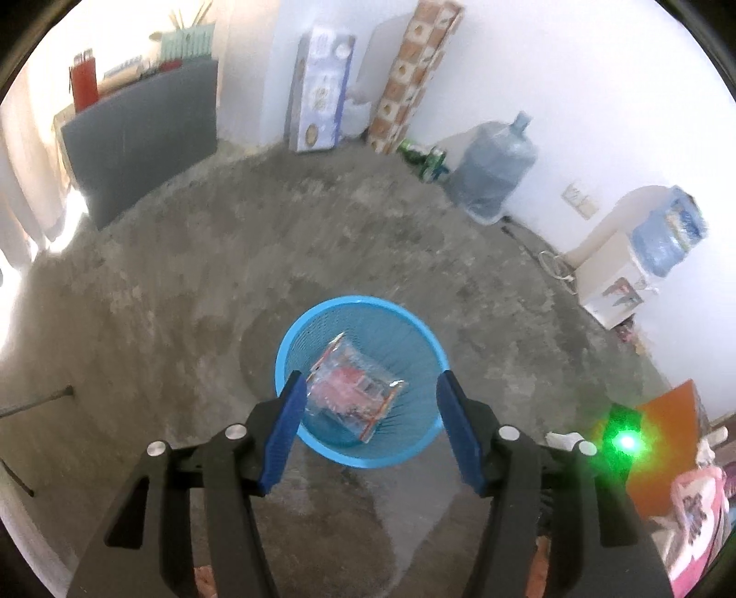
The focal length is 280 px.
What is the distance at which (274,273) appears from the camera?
673 mm

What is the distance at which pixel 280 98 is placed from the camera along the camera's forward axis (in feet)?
2.66

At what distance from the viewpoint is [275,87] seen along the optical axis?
75.5 cm

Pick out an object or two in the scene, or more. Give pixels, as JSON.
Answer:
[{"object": "dispenser", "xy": [617, 285]}, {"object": "blue mesh basket", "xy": [295, 350]}, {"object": "dark panel", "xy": [138, 143]}]

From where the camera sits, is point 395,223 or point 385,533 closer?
point 385,533

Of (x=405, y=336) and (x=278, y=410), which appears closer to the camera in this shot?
(x=278, y=410)

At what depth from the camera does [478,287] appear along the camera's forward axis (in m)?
0.85

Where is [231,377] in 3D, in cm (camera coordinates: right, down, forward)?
(-28.0, 13.8, 51.9)

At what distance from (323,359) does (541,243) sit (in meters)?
1.25

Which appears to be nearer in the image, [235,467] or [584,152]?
[235,467]

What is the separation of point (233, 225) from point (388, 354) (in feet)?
1.90

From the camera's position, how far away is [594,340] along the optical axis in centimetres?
94.1

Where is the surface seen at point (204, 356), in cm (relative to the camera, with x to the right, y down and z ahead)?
(-34.6, 9.7, 52.3)

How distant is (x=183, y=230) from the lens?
65.9 cm

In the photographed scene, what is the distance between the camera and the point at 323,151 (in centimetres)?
102.7

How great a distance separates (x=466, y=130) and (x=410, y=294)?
2.817 ft

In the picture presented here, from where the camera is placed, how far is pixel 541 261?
108.6cm

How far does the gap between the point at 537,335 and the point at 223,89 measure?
1476 mm
